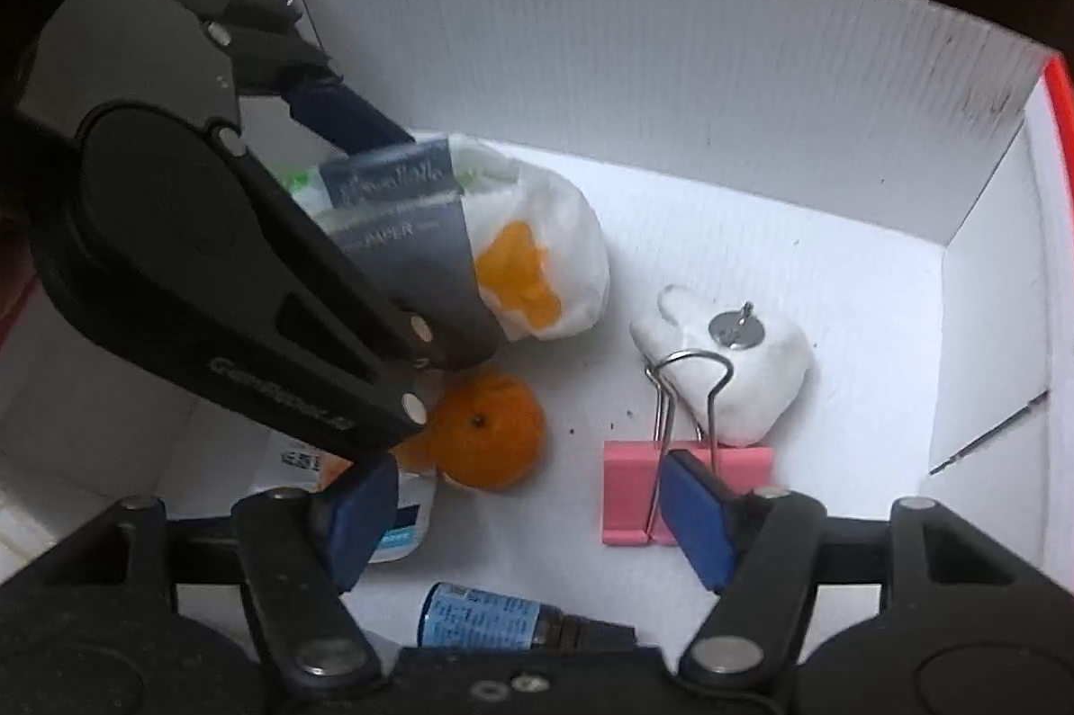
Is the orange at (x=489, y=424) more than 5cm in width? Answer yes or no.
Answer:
no
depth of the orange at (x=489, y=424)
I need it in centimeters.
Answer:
about 19.6cm
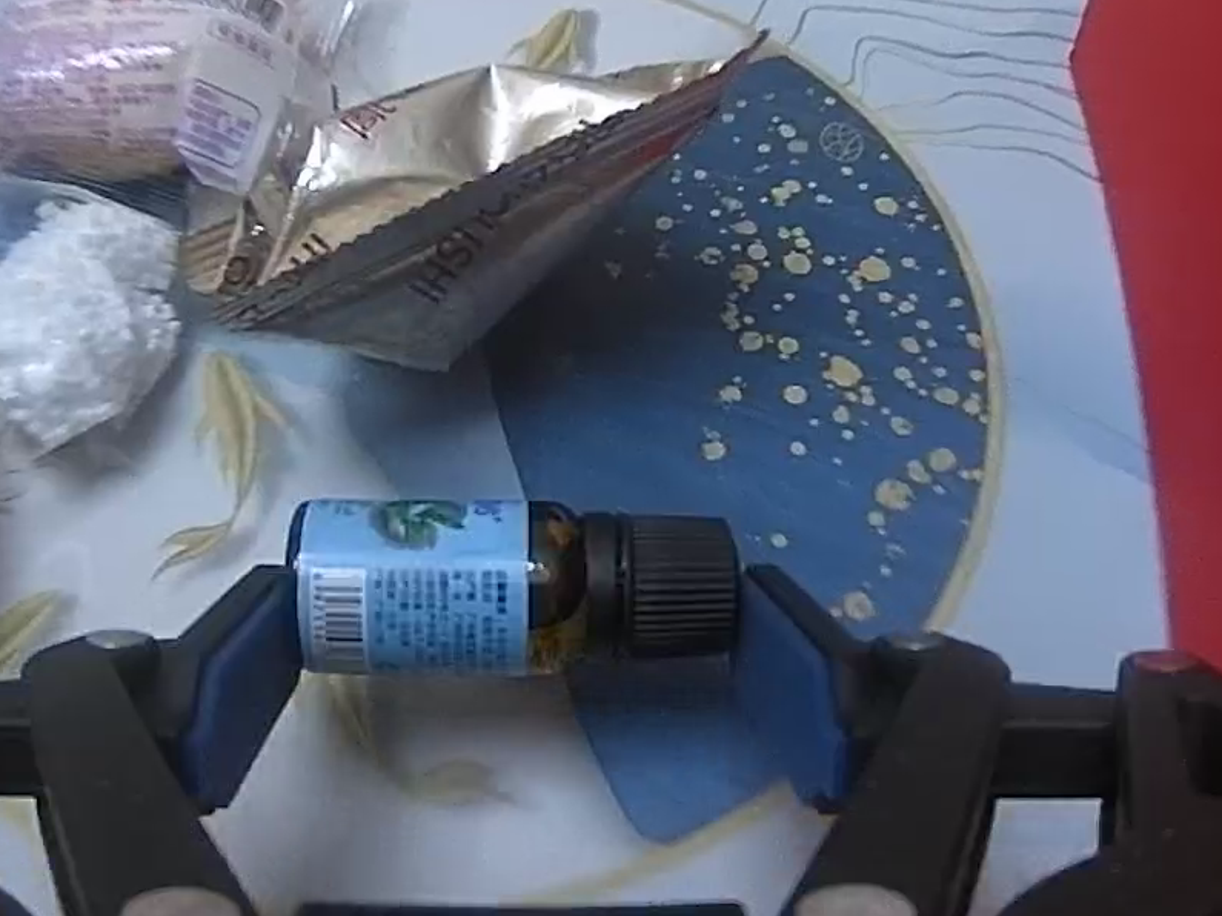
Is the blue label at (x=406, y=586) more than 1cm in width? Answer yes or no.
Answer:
yes
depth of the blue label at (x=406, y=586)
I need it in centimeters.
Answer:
about 13.0cm
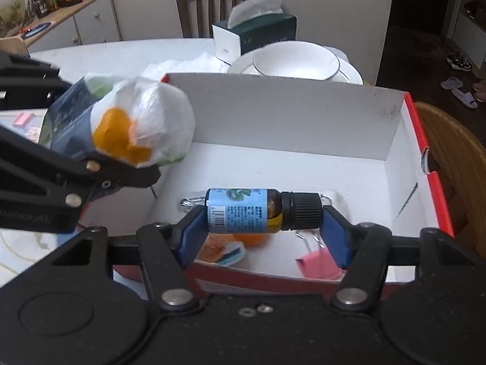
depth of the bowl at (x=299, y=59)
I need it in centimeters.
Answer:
about 41.2cm
